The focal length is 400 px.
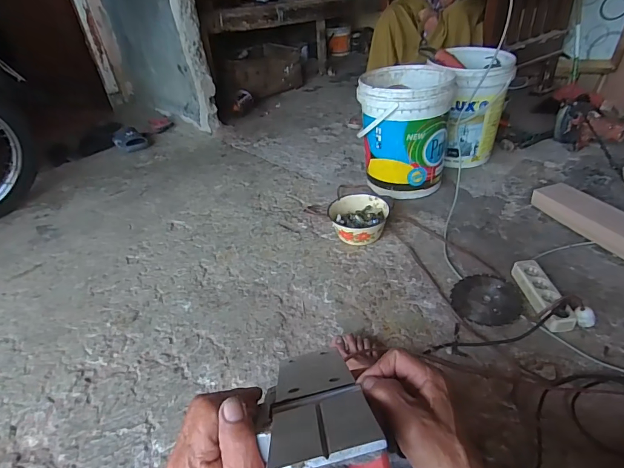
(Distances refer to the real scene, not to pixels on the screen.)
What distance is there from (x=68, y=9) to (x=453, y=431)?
2703mm

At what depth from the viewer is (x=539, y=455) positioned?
66.0cm

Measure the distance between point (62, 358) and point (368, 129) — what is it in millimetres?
1035

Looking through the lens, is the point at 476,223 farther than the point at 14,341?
Yes

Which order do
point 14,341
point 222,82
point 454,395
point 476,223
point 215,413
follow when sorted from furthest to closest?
point 222,82, point 476,223, point 14,341, point 454,395, point 215,413

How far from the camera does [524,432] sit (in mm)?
697

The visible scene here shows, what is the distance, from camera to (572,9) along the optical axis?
5.951 feet

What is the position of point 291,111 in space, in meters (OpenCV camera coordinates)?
(-0.106, -0.649, 2.152)

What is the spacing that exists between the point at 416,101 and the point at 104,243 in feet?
3.514

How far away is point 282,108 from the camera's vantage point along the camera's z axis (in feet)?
7.213

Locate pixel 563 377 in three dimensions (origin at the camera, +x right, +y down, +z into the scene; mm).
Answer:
(507, 289, 763)

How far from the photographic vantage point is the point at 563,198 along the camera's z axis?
1174 mm

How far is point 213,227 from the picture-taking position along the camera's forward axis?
1.342 metres

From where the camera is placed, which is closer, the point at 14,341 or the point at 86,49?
the point at 14,341

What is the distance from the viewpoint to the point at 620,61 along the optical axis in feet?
5.797

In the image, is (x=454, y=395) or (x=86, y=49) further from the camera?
(x=86, y=49)

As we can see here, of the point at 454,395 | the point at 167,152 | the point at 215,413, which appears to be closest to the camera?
the point at 215,413

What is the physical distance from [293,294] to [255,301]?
104 millimetres

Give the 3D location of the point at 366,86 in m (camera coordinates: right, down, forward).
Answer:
(0.167, -0.444, 1.215)

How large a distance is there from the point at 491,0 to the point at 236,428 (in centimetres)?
178.9

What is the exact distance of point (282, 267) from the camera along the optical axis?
1.154 m

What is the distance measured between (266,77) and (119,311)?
167.9 cm

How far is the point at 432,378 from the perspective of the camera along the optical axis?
324 millimetres
